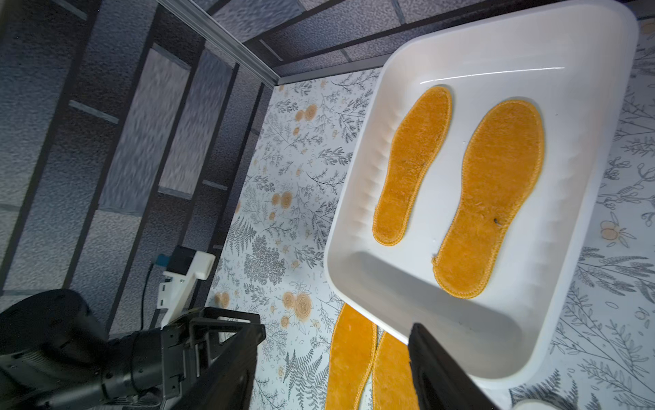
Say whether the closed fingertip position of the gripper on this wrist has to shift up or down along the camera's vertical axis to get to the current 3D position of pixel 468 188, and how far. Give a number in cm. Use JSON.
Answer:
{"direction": "up", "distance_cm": 7.3}

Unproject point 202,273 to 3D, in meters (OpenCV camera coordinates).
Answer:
(-0.163, 0.079, 0.290)

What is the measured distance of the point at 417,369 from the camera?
8.6cm

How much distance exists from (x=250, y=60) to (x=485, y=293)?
729mm

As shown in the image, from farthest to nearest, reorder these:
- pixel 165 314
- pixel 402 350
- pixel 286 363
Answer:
1. pixel 286 363
2. pixel 402 350
3. pixel 165 314

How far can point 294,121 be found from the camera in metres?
0.575

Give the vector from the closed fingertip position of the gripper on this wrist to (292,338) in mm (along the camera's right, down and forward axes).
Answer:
(-71, 177, 331)

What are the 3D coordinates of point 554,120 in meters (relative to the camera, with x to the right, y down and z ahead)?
(0.256, -0.092, 0.262)

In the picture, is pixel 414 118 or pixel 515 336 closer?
pixel 515 336

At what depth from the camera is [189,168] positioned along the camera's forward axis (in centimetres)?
60.6

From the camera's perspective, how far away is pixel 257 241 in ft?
1.837

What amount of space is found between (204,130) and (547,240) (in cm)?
71.7

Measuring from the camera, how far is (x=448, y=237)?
0.299 meters

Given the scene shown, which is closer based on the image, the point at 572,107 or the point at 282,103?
the point at 572,107

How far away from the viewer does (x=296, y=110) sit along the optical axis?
579 mm

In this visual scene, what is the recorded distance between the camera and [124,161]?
511 millimetres

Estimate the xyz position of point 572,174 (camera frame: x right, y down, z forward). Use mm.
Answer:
(252, -32, 238)

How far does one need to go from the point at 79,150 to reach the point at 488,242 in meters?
0.730

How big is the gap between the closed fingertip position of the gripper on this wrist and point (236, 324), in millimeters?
212

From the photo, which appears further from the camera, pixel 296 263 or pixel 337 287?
pixel 296 263

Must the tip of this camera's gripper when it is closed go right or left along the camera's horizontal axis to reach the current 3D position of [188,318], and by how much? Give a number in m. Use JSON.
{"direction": "left", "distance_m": 0.159}

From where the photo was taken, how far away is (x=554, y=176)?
25.0 centimetres

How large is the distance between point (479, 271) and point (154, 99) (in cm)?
70.5

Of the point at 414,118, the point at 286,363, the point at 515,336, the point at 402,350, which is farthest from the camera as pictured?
the point at 286,363

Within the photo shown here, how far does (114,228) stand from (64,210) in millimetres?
84

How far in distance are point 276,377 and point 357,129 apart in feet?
1.529

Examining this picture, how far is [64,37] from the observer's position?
41.9 cm
